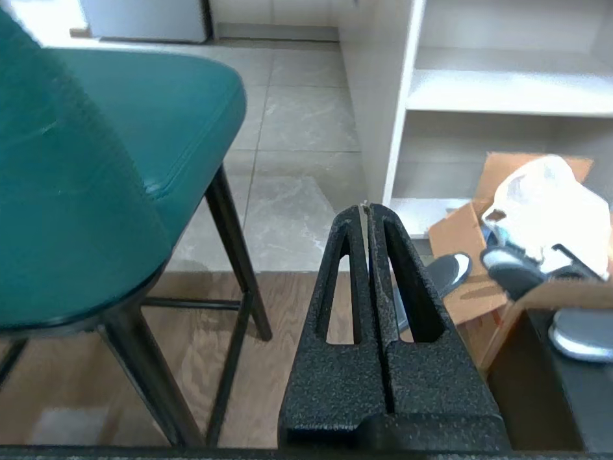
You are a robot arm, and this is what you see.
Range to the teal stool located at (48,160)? 8.8 in
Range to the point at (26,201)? 9.0 in
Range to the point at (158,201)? 13.5 in
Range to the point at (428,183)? 47.2 in
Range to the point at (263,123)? 67.8 in
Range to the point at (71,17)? 92.9 in
